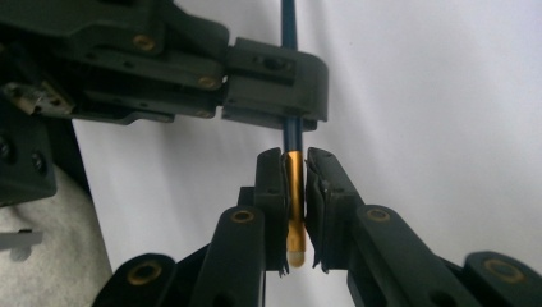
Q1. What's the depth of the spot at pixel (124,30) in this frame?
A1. approximately 2.8 in

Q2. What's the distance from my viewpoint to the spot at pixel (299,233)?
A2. approximately 3.5 in

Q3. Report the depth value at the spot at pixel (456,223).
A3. approximately 5.6 in

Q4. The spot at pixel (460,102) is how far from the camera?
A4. approximately 5.7 in

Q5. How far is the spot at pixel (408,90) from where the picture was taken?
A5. approximately 5.9 in

